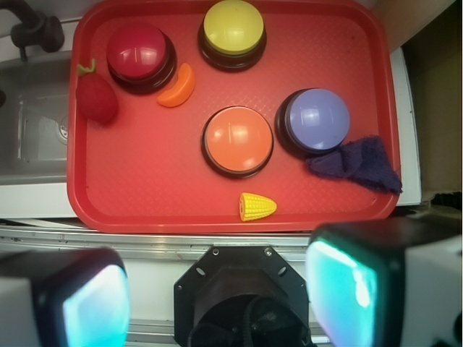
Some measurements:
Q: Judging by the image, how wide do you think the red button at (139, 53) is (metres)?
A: I'd estimate 0.07 m.
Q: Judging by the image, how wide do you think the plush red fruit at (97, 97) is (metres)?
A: I'd estimate 0.04 m.
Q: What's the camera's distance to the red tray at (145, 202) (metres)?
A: Maybe 0.29 m.
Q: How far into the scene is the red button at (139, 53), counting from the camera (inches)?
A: It's about 10 in away.
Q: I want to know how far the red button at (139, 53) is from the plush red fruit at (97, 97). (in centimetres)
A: That's roughly 7 cm.
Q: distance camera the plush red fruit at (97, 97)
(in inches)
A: The camera is 10 in from the plush red fruit at (97, 97).
